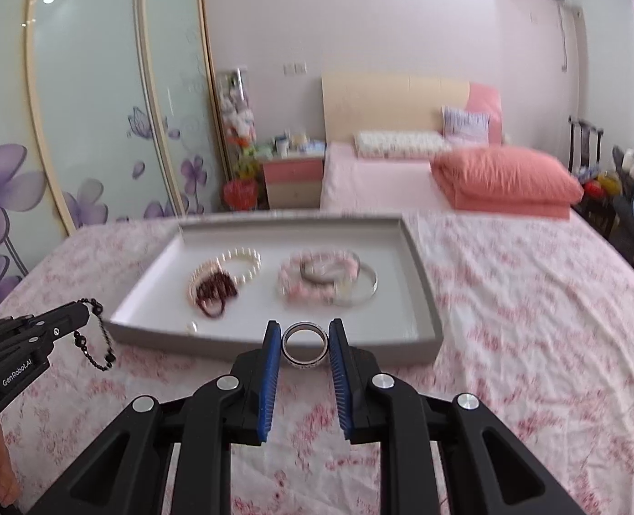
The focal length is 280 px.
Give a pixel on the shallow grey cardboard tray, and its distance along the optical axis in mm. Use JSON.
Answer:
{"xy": [389, 315], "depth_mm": 258}

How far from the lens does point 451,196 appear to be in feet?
3.802

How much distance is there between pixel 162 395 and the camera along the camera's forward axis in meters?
0.193

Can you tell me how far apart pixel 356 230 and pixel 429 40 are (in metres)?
2.194

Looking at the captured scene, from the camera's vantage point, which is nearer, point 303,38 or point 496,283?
point 496,283

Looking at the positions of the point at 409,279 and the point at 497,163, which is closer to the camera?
the point at 409,279

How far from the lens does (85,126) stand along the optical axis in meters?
0.792

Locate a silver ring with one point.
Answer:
(304, 344)

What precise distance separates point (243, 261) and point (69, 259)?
409 mm

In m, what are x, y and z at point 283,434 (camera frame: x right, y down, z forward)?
(-0.022, 0.125, 0.170)

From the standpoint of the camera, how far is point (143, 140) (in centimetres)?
121.6

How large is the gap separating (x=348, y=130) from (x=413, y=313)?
79.49 inches

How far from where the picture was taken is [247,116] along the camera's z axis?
1.890m

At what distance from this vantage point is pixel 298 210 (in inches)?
82.69

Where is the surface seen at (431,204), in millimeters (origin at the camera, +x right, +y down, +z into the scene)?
(507, -231, 1153)

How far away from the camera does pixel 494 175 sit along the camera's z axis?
943 mm

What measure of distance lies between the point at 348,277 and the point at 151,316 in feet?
0.729

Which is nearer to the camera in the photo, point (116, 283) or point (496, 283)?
point (496, 283)

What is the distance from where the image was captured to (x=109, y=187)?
3.313ft
